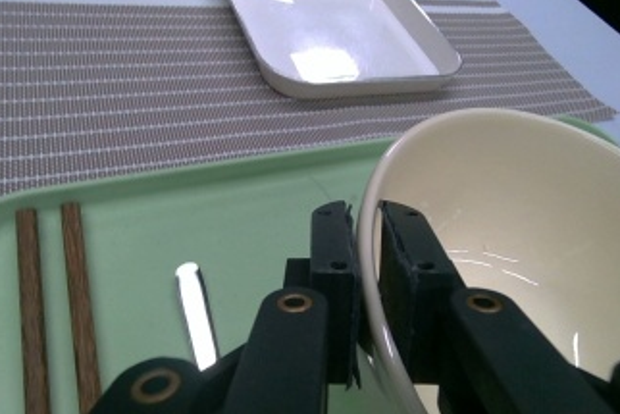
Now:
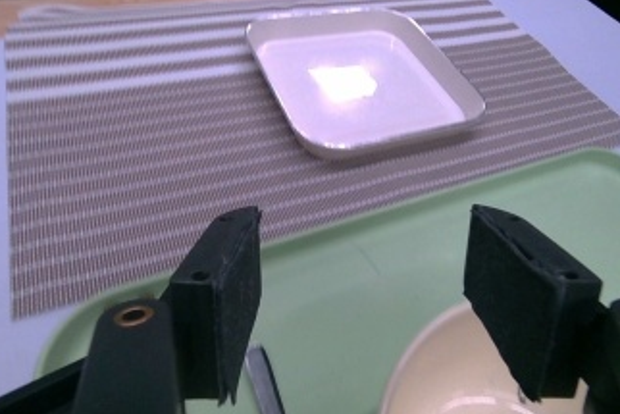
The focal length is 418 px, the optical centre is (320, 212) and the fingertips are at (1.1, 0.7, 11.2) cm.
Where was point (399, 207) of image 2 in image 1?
[363, 144]
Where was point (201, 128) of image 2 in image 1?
[159, 52]
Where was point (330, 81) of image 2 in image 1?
[304, 27]
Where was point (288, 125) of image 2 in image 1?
[254, 61]
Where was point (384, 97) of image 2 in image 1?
[358, 46]
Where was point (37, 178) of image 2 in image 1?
out of view
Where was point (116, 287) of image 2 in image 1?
[34, 187]
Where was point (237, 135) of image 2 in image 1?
[199, 64]
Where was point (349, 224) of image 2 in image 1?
[308, 155]
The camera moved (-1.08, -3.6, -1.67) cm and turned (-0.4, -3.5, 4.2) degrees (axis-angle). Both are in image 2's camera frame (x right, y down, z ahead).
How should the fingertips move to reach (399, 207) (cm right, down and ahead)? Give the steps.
Same point in image 1: (363, 144)
Lens distortion: small
Without the rotation = (363, 144) rotated by (0.4, 3.5, -4.2) degrees = (384, 137)
Parallax in y = 137 - 207 = -70 px
Pixels from centre = 137 - 212 = -75 px
Depth = (focal length * move down - pixels from centre * move ahead) / parallax = (418 * (-3.6) - (-75) * (-1.67)) / (-70) = (-1504.8 - 125.25) / (-70) = -1630.05 / (-70) = 23.3 cm
Right of the camera = (x - centre x) * depth / focal length = (399 - 320) * 23.3 / 418 = 4.4 cm
Down from the camera = (y - centre y) * depth / focal length = (207 - 212) * 23.3 / 418 = -0.3 cm
From the fingertips = (right, down, depth) - fingertips = (4.4, -0.3, 23.3) - (1.1, 0.7, 11.2) = (3.3, -1.0, 12.1) cm
Between the fingers? no
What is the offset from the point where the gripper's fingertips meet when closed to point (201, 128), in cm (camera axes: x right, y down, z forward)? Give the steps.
Same point in image 1: (159, 52)
Lens distortion: small
Without the rotation = (159, 52) rotated by (0.4, 3.5, -4.2) degrees = (176, 63)
Parallax in y = 63 - 128 = -65 px
Pixels from centre = 63 - 212 = -149 px
Depth = (focal length * move down - pixels from centre * move ahead) / parallax = (418 * (-3.6) - (-149) * (-1.67)) / (-65) = (-1504.8 - 248.83) / (-65) = -1753.63 / (-65) = 27.0 cm
Right of the camera = (x - centre x) * depth / focal length = (201 - 320) * 27.0 / 418 = -7.7 cm
Down from the camera = (y - centre y) * depth / focal length = (128 - 212) * 27.0 / 418 = -5.4 cm
From the fingertips = (right, down, depth) - fingertips = (-7.7, -5.4, 27.0) - (1.1, 0.7, 11.2) = (-8.8, -6.1, 15.8) cm
Between the fingers? no
